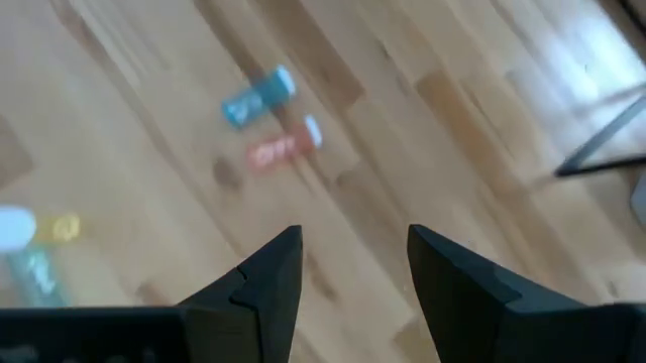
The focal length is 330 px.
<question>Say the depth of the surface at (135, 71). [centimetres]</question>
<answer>28.5 centimetres.</answer>
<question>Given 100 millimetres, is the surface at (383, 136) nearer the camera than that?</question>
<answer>No.</answer>
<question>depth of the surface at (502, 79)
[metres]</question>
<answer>0.343 metres.</answer>
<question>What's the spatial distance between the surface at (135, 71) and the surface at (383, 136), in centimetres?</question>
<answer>23.0 centimetres.</answer>
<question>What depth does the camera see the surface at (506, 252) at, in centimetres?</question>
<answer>31.9 centimetres.</answer>
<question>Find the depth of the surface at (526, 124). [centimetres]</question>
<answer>34.1 centimetres.</answer>
